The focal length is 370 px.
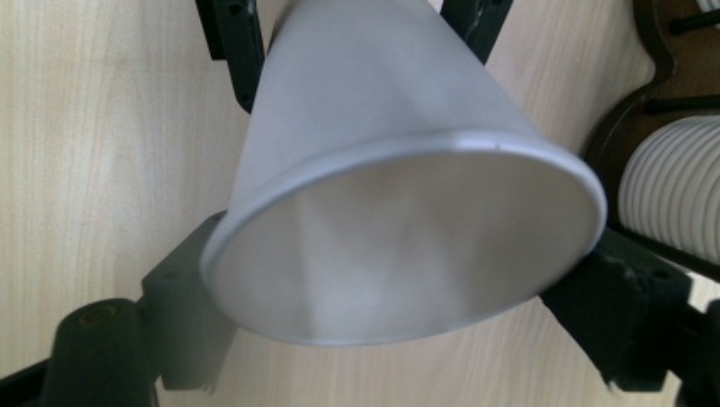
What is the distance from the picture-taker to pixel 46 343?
0.637 ft

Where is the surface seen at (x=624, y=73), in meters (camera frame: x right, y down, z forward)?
(0.137, -0.067, 0.189)

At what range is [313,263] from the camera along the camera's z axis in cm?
9.1

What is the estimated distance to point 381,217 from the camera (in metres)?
0.095

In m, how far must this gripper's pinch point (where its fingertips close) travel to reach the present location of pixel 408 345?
0.126

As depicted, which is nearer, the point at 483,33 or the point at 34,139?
the point at 483,33

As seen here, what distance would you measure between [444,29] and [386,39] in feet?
0.060

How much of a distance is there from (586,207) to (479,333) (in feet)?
0.559

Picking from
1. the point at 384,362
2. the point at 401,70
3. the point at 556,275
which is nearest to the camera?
the point at 401,70

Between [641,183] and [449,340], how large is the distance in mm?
128

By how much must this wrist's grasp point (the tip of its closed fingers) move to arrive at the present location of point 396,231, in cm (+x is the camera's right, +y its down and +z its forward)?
(0.1, 0.1, -1.7)

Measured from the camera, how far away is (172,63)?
170mm

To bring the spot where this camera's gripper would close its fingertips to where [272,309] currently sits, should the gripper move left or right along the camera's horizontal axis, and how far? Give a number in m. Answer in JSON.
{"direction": "left", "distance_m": 0.028}

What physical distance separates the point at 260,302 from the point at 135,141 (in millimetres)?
140

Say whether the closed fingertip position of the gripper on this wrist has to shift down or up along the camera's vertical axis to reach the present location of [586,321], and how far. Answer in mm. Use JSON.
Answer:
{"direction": "down", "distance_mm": 18}

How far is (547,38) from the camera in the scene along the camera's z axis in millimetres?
182

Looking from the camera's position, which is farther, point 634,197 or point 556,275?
point 634,197

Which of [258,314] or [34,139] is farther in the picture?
[34,139]

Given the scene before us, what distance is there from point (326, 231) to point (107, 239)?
15.1cm

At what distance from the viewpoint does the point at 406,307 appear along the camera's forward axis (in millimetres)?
95

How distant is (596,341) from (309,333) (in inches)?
2.43

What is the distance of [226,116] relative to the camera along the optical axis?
6.97 inches

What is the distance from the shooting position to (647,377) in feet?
0.223

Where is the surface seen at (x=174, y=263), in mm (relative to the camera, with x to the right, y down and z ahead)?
(-34, 11, 68)

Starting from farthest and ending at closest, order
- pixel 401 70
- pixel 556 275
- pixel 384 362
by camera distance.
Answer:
1. pixel 384 362
2. pixel 556 275
3. pixel 401 70

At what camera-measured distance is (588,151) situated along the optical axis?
19.3cm

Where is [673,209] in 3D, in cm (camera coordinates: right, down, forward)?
(13.7, 0.3, 16.0)
